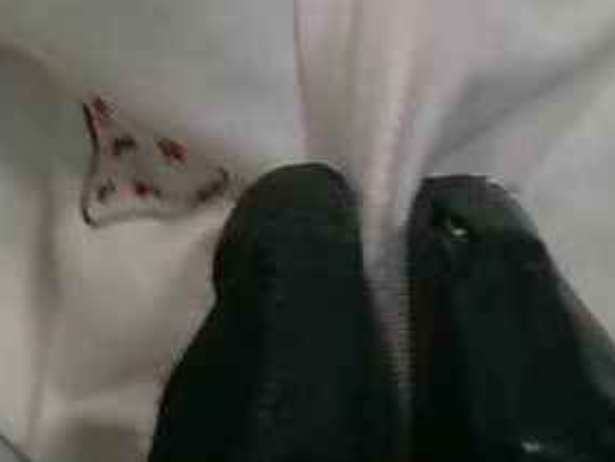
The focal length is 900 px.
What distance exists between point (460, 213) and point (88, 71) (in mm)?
68

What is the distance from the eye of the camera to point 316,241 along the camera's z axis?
0.080 metres

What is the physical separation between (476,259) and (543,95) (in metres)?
0.048

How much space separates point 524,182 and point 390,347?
1.53 inches

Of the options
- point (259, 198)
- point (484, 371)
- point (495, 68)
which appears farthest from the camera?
point (495, 68)

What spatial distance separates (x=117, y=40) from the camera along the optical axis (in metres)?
0.122

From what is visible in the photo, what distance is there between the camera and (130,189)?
5.24 inches

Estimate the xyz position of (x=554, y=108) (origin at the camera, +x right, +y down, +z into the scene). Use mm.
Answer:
(33, -16, 118)

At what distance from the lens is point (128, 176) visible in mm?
134

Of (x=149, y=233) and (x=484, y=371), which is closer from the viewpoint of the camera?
(x=484, y=371)

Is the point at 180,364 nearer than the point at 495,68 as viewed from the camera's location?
Yes

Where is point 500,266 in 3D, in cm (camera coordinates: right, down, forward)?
(1.6, 0.3, 7.5)

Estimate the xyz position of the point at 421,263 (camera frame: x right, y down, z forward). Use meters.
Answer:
(0.010, 0.003, 0.083)

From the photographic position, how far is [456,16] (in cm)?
11.4

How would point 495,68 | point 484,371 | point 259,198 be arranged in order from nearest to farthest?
point 484,371
point 259,198
point 495,68

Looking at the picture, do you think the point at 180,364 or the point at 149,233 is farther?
the point at 149,233

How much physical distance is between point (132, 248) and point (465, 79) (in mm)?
55

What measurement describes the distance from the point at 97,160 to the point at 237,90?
3.6 centimetres

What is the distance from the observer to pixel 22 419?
0.158 metres

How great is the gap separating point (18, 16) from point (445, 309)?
0.299ft

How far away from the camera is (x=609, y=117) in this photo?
119mm

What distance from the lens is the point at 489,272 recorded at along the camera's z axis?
7.5cm

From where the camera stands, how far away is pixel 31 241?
0.164m
